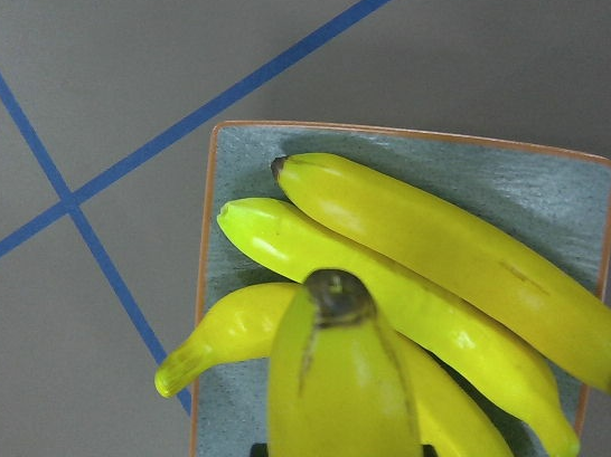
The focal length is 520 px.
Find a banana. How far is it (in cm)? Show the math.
Pixel: (416, 228)
Edge pixels: (466, 300), (508, 235)
Apparent span = √((508 - 466)² + (300 - 235)²) = 77 px
Actual span ≈ 3.9 cm
Distance from the camera = focal length · actual span / apparent span = 520 · 3.9 / 77 = 26.3 cm
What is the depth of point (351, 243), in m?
0.276
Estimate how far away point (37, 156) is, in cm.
37.7
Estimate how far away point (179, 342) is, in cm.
37.2
